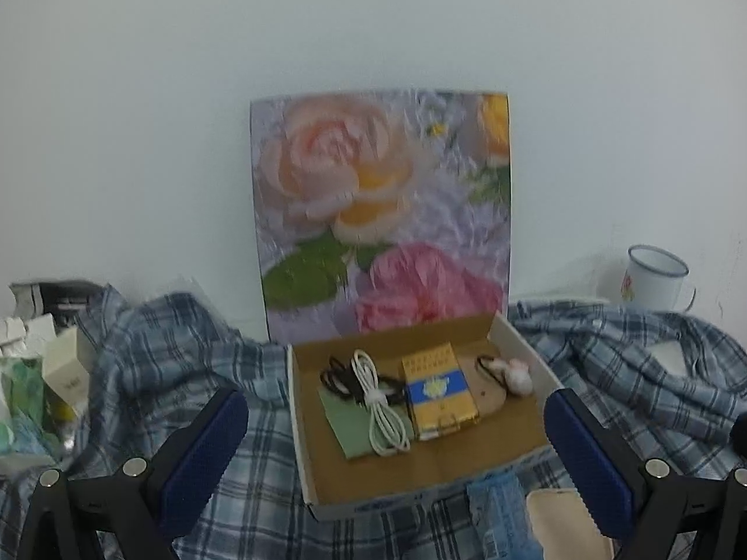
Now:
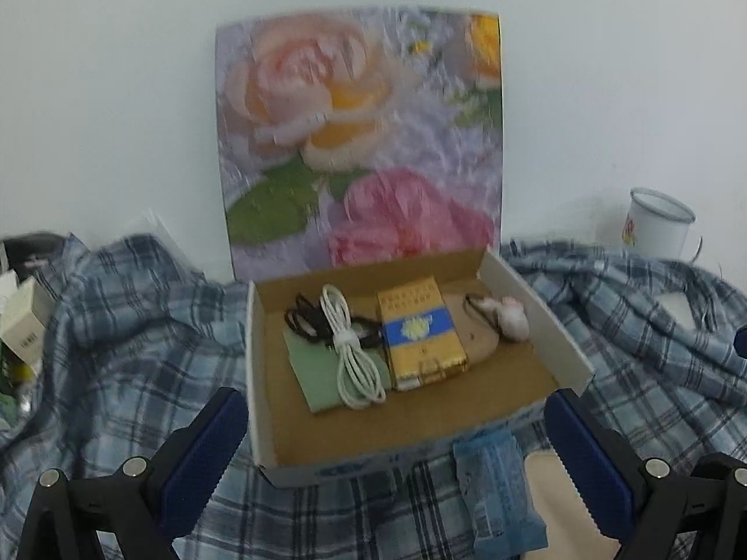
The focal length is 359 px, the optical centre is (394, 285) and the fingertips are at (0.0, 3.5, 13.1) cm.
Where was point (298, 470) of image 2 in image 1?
[337, 507]
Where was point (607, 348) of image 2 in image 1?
[601, 398]
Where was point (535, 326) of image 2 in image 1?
[538, 382]
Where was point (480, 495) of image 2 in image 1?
[489, 525]
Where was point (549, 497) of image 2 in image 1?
[546, 525]
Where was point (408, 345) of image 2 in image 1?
[428, 403]
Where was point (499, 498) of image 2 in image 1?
[504, 527]
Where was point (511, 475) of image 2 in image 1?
[514, 508]
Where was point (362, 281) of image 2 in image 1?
[388, 346]
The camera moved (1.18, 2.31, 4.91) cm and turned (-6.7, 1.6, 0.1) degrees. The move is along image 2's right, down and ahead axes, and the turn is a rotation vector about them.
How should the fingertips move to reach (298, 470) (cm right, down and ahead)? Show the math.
Match in image 1: (337, 507)
Lens distortion: too large to triangulate
Depth ≈ 18.5 cm
Right of the camera ≈ -5.6 cm
Down from the camera ≈ 10.9 cm
Offset = (right, down, depth) - fingertips = (-5.6, 10.9, 18.5) - (0.0, 3.5, 13.1) = (-5.6, 7.4, 5.4) cm
Between the fingers? no
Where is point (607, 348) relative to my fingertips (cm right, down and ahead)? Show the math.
Match in image 1: (601, 398)
Lens distortion: too large to triangulate
Depth ≈ 29.7 cm
Right of the camera ≈ 20.4 cm
Down from the camera ≈ 6.0 cm
Offset = (right, down, depth) - fingertips = (20.4, 6.0, 29.7) - (0.0, 3.5, 13.1) = (20.4, 2.5, 16.6) cm
Between the fingers? no
